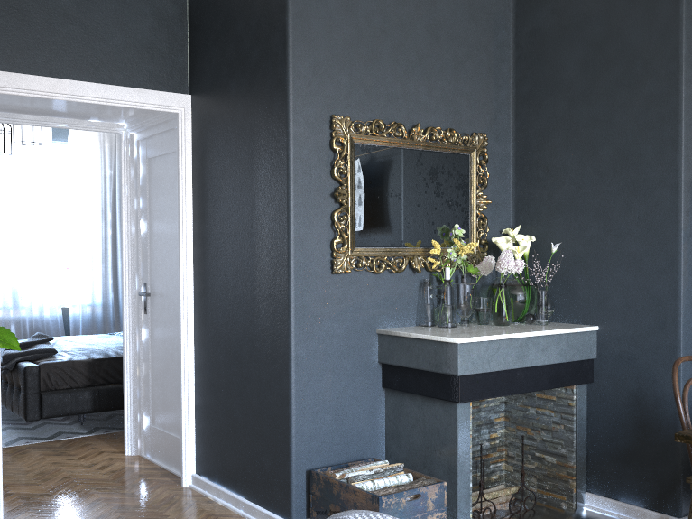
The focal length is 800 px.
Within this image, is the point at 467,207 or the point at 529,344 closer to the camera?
the point at 529,344

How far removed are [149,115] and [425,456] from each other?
2.74m

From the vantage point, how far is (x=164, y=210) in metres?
5.12

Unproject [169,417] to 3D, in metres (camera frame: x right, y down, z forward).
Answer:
(-1.12, 1.00, 5.09)

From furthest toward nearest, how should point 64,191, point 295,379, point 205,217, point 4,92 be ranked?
point 64,191
point 205,217
point 4,92
point 295,379

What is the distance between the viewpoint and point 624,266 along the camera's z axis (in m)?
4.00

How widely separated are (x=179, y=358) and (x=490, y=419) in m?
1.92

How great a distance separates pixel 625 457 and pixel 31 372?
4158 millimetres

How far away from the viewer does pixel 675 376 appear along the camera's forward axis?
3.15m

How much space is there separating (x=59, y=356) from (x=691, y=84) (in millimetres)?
4858

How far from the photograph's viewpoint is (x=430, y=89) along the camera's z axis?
4.28 metres

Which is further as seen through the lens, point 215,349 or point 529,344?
point 215,349

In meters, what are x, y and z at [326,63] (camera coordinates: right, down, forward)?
(-0.09, -0.95, 3.90)

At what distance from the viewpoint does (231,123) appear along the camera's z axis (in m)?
4.27

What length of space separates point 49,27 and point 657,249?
10.8ft

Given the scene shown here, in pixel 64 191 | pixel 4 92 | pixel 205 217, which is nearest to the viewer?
pixel 4 92

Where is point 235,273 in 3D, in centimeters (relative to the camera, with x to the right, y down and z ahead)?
(-58, 7, 425)

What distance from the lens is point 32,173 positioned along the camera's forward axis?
856cm

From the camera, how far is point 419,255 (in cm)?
421

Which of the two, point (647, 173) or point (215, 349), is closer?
point (647, 173)

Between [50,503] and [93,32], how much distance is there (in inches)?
101

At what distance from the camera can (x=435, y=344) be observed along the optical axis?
3714 mm

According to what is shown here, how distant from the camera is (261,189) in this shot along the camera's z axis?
4014 millimetres
